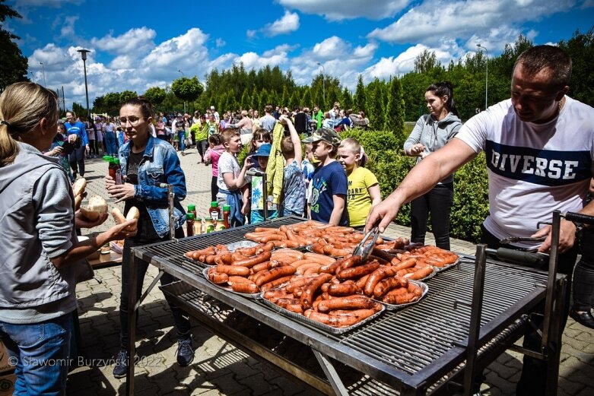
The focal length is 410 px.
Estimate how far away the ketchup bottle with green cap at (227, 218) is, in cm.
596.9
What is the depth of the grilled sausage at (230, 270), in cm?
256.4
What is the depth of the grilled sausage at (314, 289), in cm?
225.2
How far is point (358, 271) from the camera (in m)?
2.377
